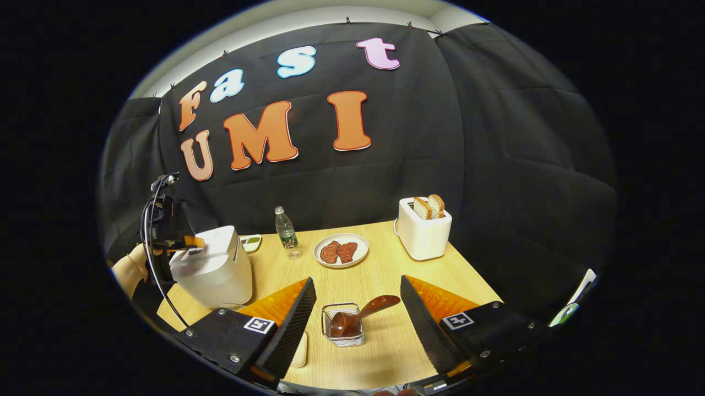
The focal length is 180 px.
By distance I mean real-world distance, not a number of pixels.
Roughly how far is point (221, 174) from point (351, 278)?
33.27 inches

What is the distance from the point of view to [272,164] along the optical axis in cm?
73.0

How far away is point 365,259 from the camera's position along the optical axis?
565 millimetres

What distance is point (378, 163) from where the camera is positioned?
759mm

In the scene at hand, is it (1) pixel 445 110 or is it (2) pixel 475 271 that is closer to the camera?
(2) pixel 475 271

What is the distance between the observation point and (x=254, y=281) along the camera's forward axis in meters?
0.477

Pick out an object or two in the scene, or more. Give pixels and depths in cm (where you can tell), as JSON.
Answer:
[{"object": "pale container", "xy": [299, 350]}, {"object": "rice cooker", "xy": [212, 269], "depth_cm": 28.1}, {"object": "wire chopstick holder", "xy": [352, 342]}, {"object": "small divided dish", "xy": [250, 241], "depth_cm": 76.3}, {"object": "water bottle", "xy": [286, 234]}, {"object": "brown wooden spoon", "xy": [361, 314], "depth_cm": 25.1}]

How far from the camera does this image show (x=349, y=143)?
0.720m

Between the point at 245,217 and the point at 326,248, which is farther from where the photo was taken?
the point at 245,217

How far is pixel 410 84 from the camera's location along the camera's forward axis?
0.607m

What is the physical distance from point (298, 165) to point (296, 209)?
247mm

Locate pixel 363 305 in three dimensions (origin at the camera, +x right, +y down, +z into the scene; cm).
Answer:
(2.7, 29.3, 36.7)

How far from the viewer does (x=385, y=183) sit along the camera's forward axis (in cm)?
79.6

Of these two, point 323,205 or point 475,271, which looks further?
point 323,205

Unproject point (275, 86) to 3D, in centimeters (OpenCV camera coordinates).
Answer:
(-35.7, -60.2, 57.8)

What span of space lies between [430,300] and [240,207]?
973 mm

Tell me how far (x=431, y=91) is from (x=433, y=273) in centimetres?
86.8

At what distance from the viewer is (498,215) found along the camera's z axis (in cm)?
57.2
